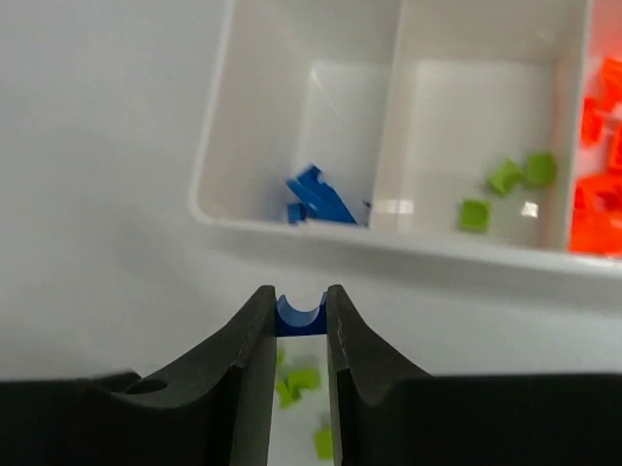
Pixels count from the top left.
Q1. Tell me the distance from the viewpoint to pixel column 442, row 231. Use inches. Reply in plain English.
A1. In this image, the depth of pixel column 442, row 231 is roughly 11.0 in.

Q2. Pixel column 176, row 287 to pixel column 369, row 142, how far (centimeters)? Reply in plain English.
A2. From pixel column 176, row 287 to pixel column 369, row 142 it is 17.0 cm.

